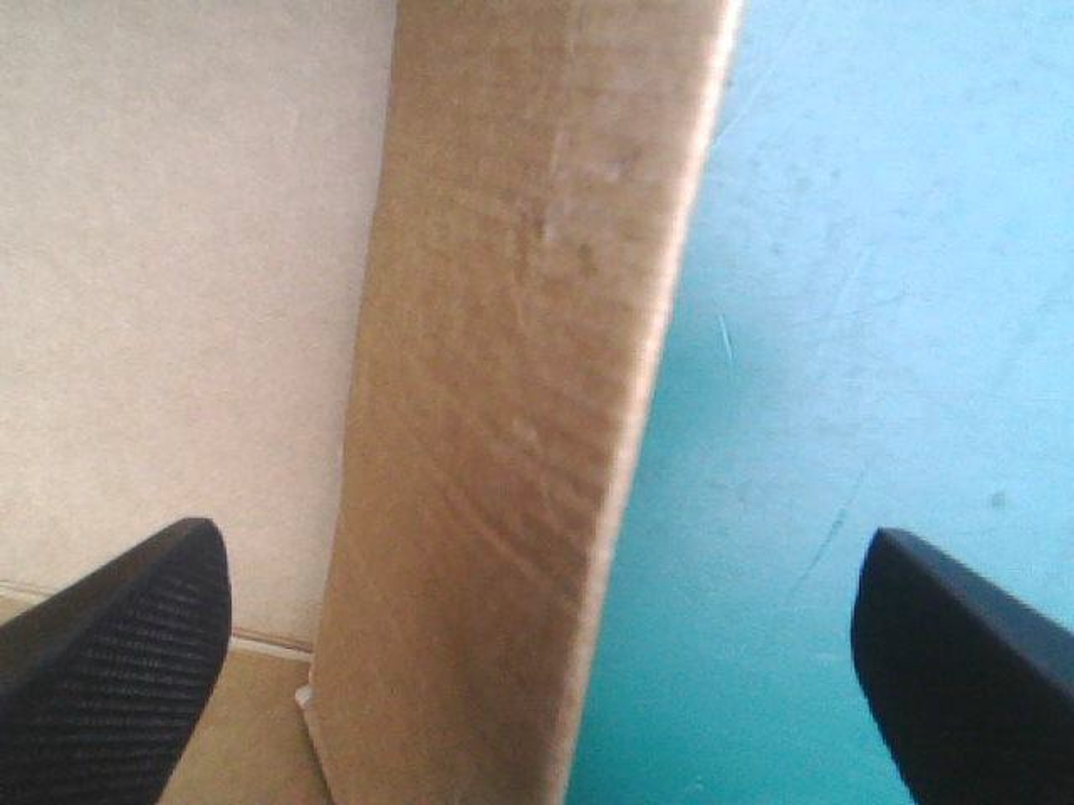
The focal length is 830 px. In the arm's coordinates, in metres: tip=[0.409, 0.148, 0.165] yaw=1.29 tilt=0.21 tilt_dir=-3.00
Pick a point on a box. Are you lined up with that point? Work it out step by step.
Box: pixel (195, 168)
Going straight down, the gripper lands at: (544, 581)
Offset right in the image ≈ -0.089 m
Offset up in the image ≈ 0.064 m
Image right, in the arm's axes = (cos(yaw), sin(yaw)) = (cos(1.29), sin(1.29)) = (0.277, 0.961)
Image up, in the arm's axes = (-sin(yaw), cos(yaw)) = (-0.961, 0.277)
Move = offset right × image right + offset up × image up = -0.089 × (0.277, 0.961) + 0.064 × (-0.961, 0.277) = (-0.086, -0.068) m
Goal = tip + move = (0.409, 0.148) + (-0.086, -0.068) = (0.323, 0.080) m
Length of the move = √((-0.086)² + (-0.068)²) = 0.110 m
Lined up (within 0.02 m)? 0.110 ≥ 0.02, so no
